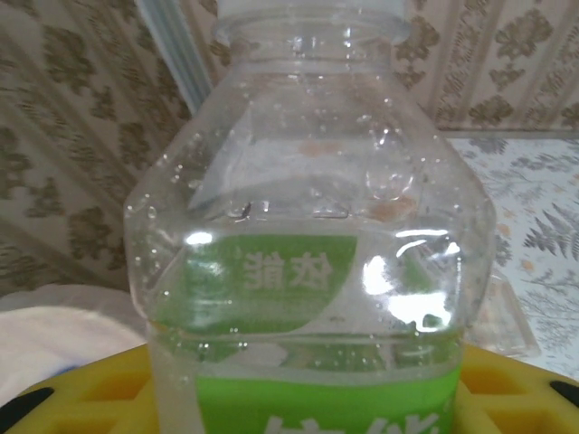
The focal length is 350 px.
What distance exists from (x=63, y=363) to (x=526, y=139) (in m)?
0.69

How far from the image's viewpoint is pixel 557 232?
1.611ft

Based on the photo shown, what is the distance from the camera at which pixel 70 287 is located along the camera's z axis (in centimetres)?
23.6

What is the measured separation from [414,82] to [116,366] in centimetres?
60.1

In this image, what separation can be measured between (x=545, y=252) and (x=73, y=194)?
1.988 ft

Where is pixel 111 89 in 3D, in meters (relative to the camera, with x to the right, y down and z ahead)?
(-0.229, -0.162, 0.442)

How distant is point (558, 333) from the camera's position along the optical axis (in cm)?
42.8

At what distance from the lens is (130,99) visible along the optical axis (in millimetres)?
477

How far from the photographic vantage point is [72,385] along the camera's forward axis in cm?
6.4

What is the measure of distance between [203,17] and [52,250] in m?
0.39

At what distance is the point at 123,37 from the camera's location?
0.46m

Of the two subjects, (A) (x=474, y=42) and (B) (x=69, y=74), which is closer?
(B) (x=69, y=74)

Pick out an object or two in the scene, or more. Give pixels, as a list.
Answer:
- green-labelled bottle [308,271]

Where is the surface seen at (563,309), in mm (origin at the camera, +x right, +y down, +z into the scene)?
(341, 116, 440)

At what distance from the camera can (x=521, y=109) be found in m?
0.58

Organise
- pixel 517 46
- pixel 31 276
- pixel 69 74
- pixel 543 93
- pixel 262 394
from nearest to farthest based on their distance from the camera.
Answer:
pixel 262 394
pixel 31 276
pixel 69 74
pixel 517 46
pixel 543 93

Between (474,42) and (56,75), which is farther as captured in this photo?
(474,42)

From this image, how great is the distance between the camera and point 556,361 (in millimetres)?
413
